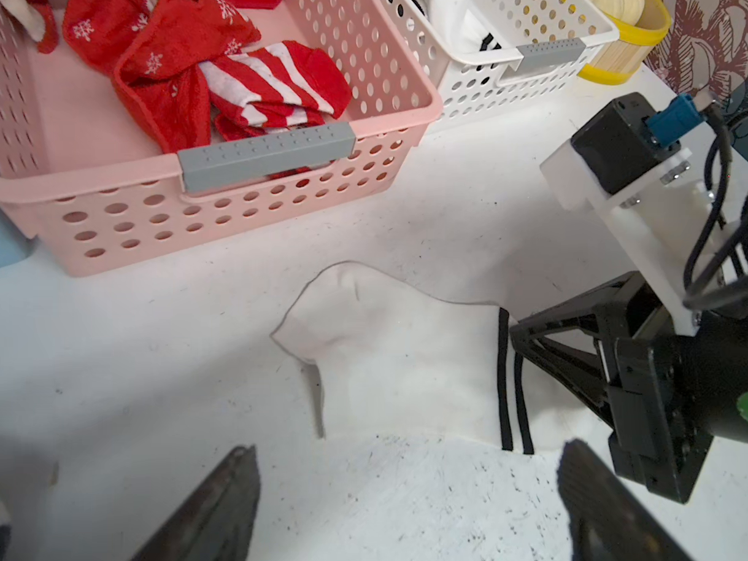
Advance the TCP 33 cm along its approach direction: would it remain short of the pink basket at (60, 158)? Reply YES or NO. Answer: NO.
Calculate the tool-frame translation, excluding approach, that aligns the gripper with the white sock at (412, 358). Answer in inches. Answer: Right: 0.2 in, down: 3.5 in.
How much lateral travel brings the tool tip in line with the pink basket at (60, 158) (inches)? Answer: Left: 7.8 in.
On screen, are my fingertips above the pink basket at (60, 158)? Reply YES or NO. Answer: NO.
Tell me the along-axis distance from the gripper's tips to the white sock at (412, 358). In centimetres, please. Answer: 12.3 cm.
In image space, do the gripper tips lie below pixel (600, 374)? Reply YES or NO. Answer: YES.
